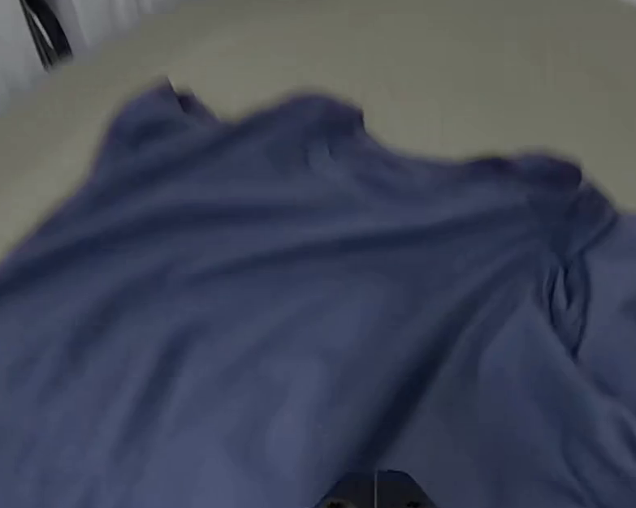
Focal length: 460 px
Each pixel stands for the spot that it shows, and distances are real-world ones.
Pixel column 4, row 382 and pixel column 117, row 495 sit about 11cm from each other.
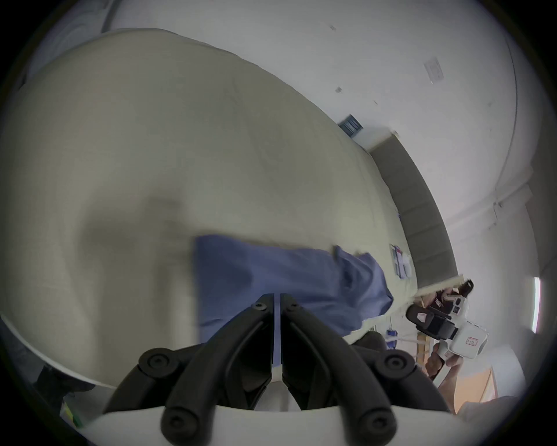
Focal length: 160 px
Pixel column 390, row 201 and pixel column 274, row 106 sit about 90cm from each other.
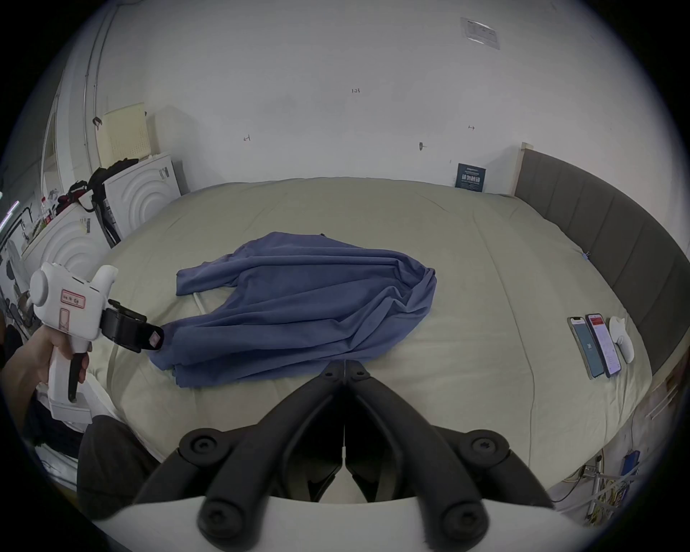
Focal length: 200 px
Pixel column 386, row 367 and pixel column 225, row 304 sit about 25cm from each other.
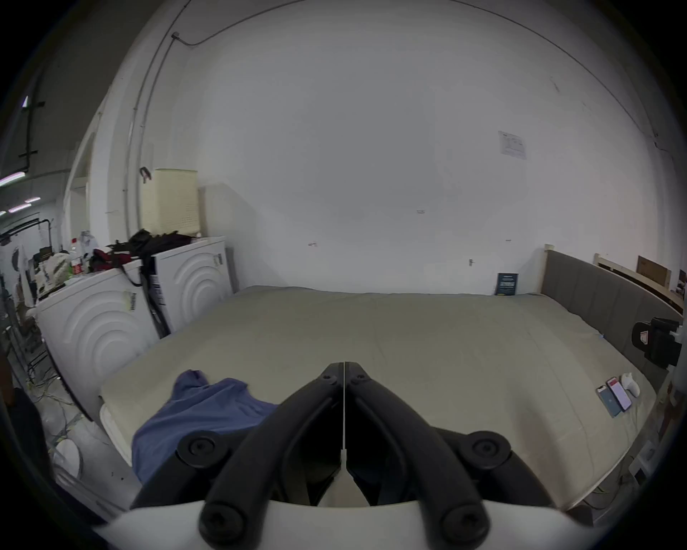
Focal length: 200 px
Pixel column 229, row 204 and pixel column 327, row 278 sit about 88cm from each other.
